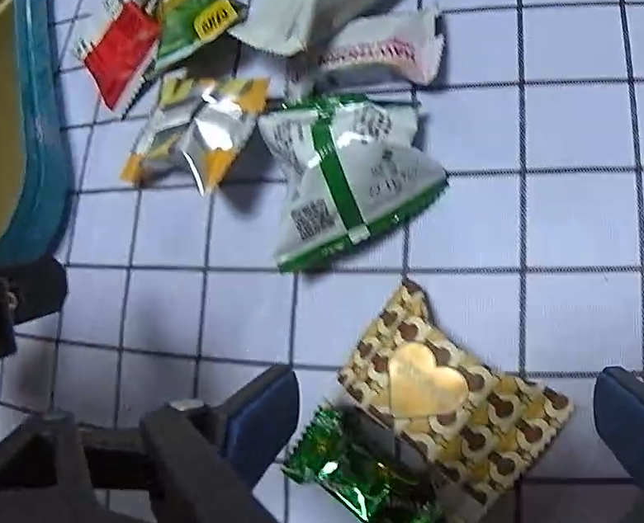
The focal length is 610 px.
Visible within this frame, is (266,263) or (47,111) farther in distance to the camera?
(47,111)

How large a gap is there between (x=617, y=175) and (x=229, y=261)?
149 mm

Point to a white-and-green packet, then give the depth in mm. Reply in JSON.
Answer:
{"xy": [345, 172], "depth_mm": 198}

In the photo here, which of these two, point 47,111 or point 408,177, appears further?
point 47,111

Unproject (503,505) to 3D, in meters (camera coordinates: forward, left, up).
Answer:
(0.184, -0.056, -0.081)

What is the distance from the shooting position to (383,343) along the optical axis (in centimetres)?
20.3

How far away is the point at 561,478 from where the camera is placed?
0.587 feet

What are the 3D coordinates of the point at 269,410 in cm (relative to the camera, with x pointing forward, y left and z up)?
(12.1, 1.1, -3.0)

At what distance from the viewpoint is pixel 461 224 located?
210 millimetres

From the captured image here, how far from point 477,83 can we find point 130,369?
0.182 m

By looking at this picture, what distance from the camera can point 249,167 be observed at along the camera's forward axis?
246mm

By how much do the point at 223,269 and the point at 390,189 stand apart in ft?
0.255

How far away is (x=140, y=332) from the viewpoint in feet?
0.826

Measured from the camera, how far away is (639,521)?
57 millimetres

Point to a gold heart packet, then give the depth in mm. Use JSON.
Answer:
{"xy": [452, 402], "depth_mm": 182}

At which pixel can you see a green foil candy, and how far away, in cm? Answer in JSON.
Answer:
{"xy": [370, 481], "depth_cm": 18.0}

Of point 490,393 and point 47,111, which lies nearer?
point 490,393

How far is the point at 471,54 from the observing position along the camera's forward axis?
22.1 centimetres

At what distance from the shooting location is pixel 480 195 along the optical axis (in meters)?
0.209

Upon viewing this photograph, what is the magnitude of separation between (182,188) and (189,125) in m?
0.035
